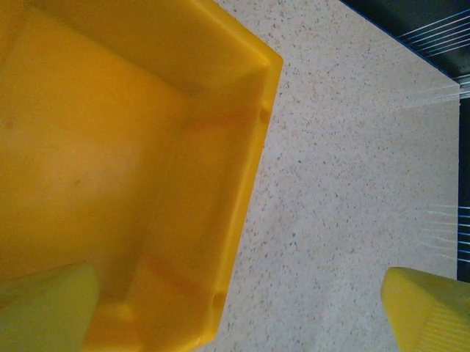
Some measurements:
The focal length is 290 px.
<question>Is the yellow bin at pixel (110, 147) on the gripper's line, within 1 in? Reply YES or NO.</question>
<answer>NO.</answer>
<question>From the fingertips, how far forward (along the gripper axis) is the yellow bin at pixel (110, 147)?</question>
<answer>8.8 cm.</answer>
